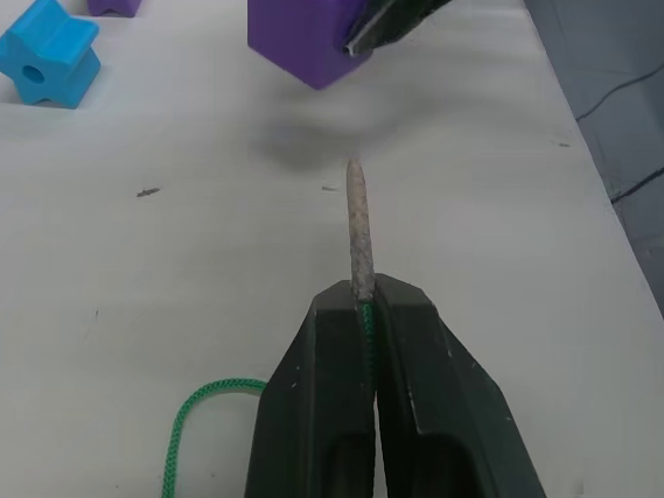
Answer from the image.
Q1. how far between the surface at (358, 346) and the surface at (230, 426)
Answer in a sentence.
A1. Measured point to point, the surface at (358, 346) and the surface at (230, 426) are 6.4 centimeters apart.

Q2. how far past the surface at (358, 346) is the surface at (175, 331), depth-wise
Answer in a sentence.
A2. Relative to the camera, the surface at (175, 331) is deeper than the surface at (358, 346) by 6.3 centimeters.

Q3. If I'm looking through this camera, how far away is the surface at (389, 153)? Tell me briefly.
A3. The depth of the surface at (389, 153) is 17.9 centimeters.

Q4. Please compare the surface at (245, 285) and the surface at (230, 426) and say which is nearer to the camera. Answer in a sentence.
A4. Of the surface at (245, 285) and the surface at (230, 426), nearest the camera position is the surface at (230, 426).

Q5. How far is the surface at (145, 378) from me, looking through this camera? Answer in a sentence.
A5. The surface at (145, 378) has a depth from the camera of 12.5 centimeters.

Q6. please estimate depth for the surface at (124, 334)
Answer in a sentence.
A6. The distance from the camera to the surface at (124, 334) is 13.3 centimeters.

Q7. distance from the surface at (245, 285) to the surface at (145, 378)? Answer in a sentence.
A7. The estimated distance from the surface at (145, 378) to the surface at (245, 285) is 3.9 centimeters.

